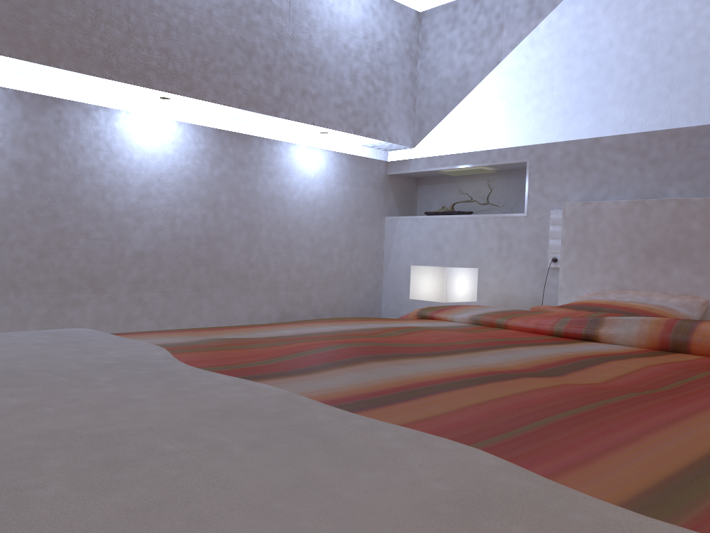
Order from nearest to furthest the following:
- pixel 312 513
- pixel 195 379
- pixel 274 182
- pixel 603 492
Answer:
pixel 312 513, pixel 603 492, pixel 195 379, pixel 274 182

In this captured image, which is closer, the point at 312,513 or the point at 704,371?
the point at 312,513

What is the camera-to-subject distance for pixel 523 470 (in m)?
0.56

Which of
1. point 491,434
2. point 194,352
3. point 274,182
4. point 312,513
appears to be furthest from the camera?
point 274,182

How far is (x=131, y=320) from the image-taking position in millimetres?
2844

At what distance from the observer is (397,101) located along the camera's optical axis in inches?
145

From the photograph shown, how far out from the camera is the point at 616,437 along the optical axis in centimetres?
73

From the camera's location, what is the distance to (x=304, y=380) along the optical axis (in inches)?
39.4

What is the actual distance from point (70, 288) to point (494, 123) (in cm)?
229

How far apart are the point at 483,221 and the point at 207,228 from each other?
149cm

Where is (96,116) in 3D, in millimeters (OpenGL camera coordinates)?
(-1134, 659, -2700)

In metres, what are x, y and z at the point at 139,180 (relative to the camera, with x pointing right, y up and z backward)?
(-1.00, 0.40, -2.84)

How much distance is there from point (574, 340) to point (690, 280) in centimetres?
108

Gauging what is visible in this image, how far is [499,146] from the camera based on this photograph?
132 inches

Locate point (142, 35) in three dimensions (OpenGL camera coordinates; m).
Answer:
(-0.90, 0.98, -2.60)

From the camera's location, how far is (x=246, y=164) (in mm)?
3234

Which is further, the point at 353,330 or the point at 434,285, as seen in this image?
the point at 434,285

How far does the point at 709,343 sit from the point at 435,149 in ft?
7.68

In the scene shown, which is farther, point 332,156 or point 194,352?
point 332,156

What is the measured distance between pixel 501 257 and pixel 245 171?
56.8 inches

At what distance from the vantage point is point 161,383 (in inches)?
33.9

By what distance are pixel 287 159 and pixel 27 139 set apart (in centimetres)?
132

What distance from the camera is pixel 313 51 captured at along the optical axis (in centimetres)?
323
